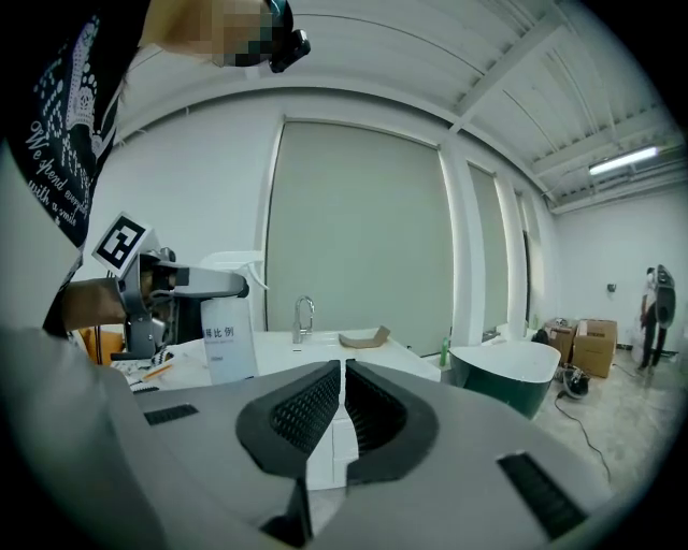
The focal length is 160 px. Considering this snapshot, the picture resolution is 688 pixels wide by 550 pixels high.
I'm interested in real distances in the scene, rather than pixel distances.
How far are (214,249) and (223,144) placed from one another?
0.778 meters

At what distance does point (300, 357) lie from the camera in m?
0.698

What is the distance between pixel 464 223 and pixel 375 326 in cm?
114.9

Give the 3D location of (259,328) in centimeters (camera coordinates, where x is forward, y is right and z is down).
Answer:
(92.5, -54.3, 32.9)

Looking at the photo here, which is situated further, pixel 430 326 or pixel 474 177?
pixel 474 177

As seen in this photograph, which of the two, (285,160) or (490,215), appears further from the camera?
(490,215)

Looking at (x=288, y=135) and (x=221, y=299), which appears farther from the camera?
(x=288, y=135)

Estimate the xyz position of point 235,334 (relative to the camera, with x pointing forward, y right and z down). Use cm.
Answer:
(15.4, -12.2, 6.5)

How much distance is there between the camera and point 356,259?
1.132m

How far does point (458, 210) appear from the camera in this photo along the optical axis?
1226 millimetres

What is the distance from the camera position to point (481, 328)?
1.156 m

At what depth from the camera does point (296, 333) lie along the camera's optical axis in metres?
0.796

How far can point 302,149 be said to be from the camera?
1072 mm

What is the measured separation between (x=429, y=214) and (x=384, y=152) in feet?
2.234

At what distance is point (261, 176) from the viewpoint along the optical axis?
842mm

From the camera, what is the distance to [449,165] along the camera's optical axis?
1.236 meters

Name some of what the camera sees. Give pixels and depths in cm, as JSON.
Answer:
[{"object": "spray bottle", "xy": [229, 342], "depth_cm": 14.7}]

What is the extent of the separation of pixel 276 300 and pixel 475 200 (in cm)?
187.9
